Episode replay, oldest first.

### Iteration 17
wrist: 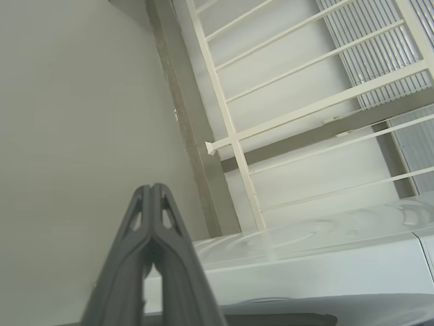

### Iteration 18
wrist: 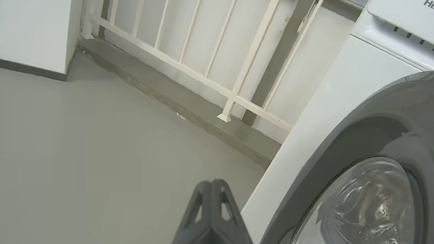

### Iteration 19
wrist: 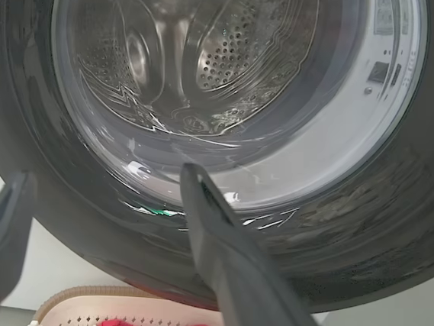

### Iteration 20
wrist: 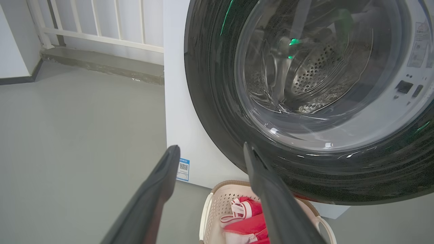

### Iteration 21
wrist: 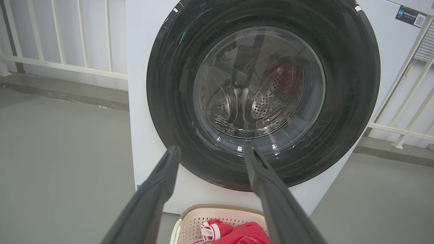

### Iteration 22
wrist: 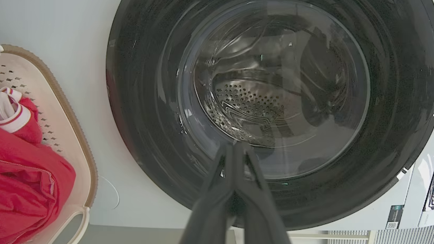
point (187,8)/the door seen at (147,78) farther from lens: The door seen at (147,78).
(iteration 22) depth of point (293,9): 31 cm.
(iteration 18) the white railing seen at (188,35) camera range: 127 cm.
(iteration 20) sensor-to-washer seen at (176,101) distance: 38 cm.
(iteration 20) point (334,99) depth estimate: 34 cm.
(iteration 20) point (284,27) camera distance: 29 cm.
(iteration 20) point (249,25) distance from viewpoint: 28 cm.
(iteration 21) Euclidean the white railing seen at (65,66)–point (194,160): 116 cm.
